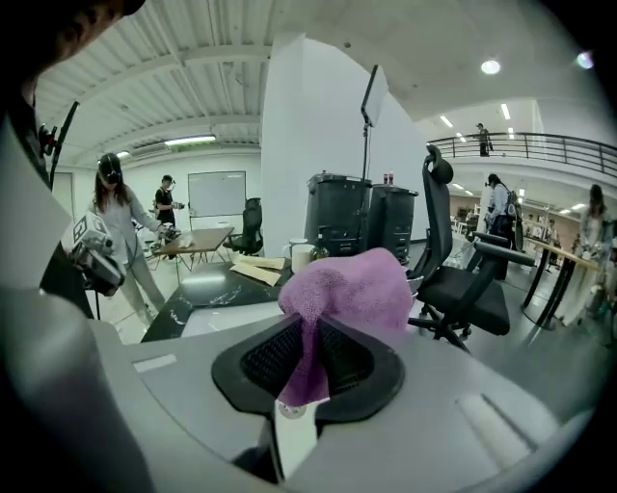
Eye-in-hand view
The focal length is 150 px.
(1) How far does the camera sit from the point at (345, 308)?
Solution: About 11.3 cm.
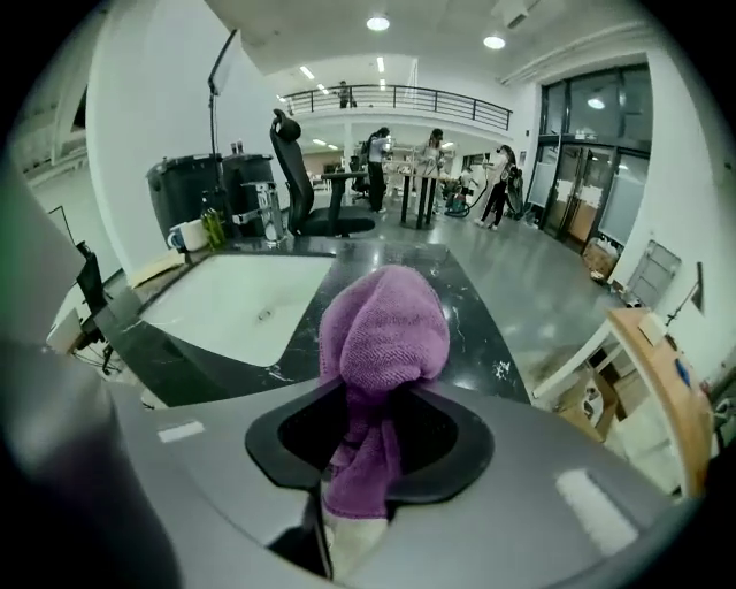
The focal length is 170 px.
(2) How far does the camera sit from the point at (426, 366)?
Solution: About 9.2 cm.
